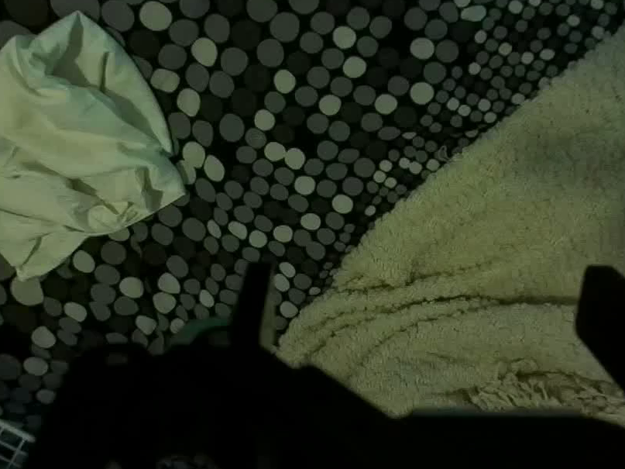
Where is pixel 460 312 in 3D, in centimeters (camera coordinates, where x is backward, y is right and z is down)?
(-60.9, 15.8, 8.4)

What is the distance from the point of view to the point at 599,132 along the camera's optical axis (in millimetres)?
545

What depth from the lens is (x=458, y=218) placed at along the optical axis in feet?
1.93

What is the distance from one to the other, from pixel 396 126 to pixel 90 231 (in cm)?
36.4

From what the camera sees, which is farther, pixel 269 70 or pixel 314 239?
pixel 314 239

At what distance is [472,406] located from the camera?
2.086 ft

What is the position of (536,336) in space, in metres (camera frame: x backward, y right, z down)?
(-0.583, 0.229, 0.105)

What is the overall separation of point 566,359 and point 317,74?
0.39m

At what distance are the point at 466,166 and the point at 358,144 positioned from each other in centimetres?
11.3

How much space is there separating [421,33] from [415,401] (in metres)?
0.39

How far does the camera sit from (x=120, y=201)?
0.64 m

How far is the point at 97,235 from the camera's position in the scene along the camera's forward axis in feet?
2.17

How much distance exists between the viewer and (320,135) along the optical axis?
594mm

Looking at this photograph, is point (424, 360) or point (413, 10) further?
point (424, 360)

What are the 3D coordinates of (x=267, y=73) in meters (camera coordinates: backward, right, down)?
(-0.576, -0.046, -0.164)

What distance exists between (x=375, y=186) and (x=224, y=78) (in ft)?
0.64

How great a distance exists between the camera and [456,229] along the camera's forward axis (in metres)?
0.60

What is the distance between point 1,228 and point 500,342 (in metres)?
0.58

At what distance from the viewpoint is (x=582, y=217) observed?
22.24 inches

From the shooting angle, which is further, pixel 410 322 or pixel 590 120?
pixel 410 322

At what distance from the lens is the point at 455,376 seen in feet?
2.06
